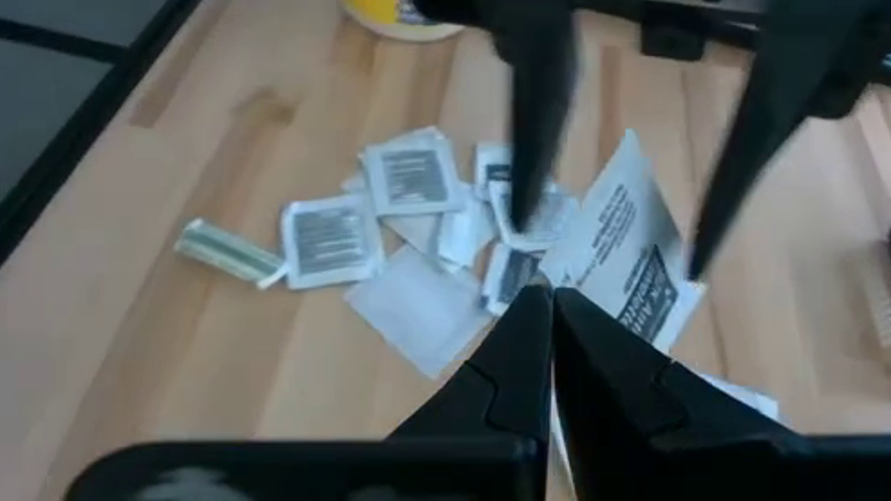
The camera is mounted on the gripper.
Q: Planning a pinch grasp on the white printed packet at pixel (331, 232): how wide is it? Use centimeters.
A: 5.1 centimeters
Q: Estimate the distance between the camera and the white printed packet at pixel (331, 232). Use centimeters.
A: 32.8 centimeters
